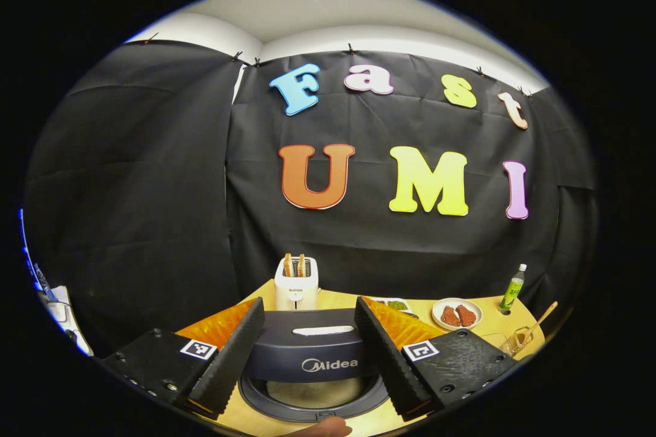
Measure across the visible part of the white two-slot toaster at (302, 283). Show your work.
Actual size ≈ 11.0 cm
Edges: (275, 284), (318, 283)
Size in the image = √((318 - 275)² + (284 - 283)²) = 43 px
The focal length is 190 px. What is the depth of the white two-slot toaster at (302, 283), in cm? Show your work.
Depth = focal length × actual size / size in the image = 190 × 11.0 / 43 = 48.6 cm
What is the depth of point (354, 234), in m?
0.739
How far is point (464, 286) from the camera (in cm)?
63.8
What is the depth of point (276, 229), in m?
0.801
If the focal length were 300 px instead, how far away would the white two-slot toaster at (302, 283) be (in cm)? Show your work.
Depth = focal length × actual size / size in the image = 300 × 11.0 / 43 = 76.7 cm
